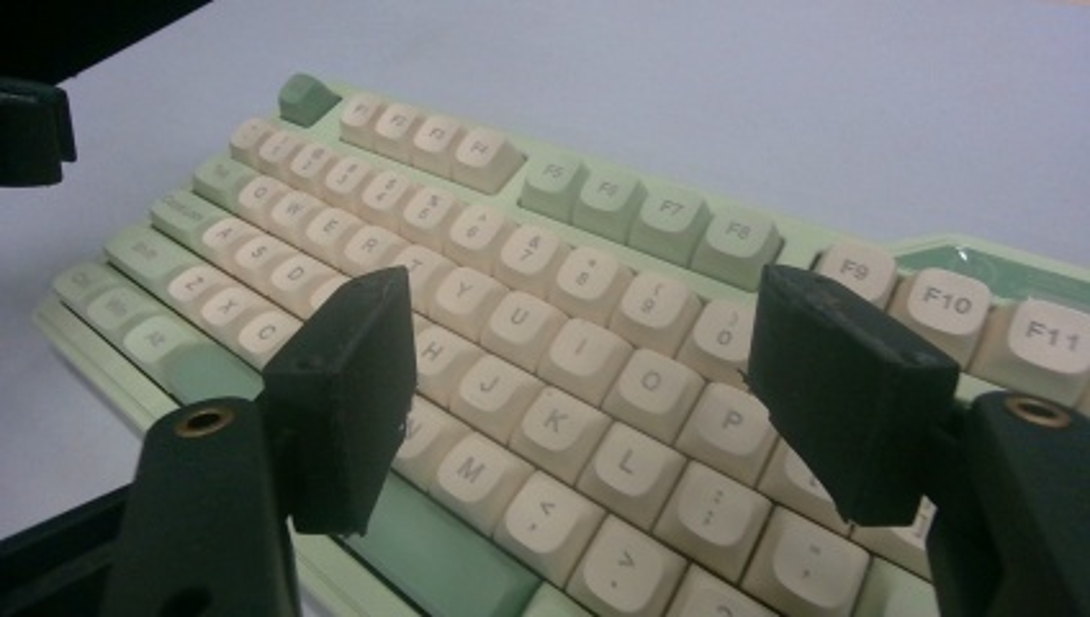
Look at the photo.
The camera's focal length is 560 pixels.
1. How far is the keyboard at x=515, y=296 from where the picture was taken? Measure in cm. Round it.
15 cm
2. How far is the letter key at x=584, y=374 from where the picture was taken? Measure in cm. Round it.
13 cm
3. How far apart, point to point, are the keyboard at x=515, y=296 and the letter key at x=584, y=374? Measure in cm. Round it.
3 cm
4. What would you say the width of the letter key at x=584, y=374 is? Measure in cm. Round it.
2 cm
